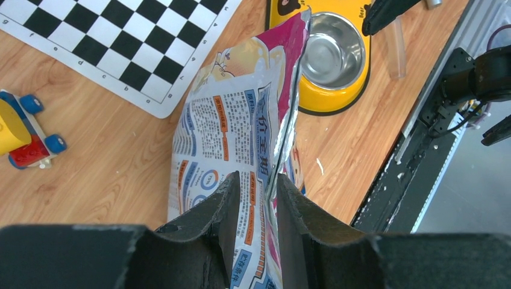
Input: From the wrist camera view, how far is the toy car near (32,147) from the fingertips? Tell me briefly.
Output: My estimate: 35.1 cm.
